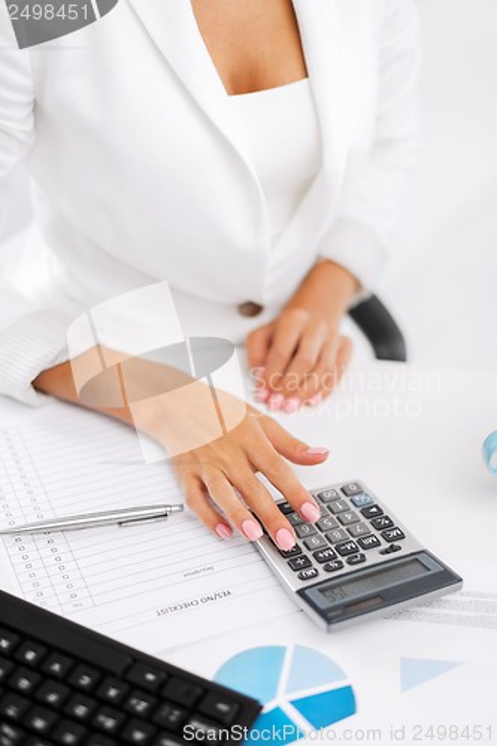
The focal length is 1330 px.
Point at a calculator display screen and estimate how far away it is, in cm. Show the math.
Pixel: (375, 581)
Edges: (324, 596), (426, 566)
Size in the image = sqrt((426 - 324)**2 + (596 - 566)**2) = 106 px
Actual size ~ 6.7 cm
Depth = focal length * actual size / size in the image = 1330 * 6.7 / 106 = 84.1 cm
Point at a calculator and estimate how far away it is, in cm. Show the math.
Pixel: (354, 560)
Edges: (260, 539), (461, 585)
Size in the image = sqrt((461 - 260)**2 + (585 - 539)**2) = 206 px
Actual size ~ 13.3 cm
Depth = focal length * actual size / size in the image = 1330 * 13.3 / 206 = 85.9 cm
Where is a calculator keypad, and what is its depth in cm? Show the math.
Pixel: (341, 533)
Edges: (279, 554), (390, 516)
Size in the image = sqrt((390 - 279)**2 + (554 - 516)**2) = 117 px
Actual size ~ 7.7 cm
Depth = focal length * actual size / size in the image = 1330 * 7.7 / 117 = 87.5 cm
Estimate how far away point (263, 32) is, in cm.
110.0
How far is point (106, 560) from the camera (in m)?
0.869
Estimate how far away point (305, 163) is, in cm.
113.1
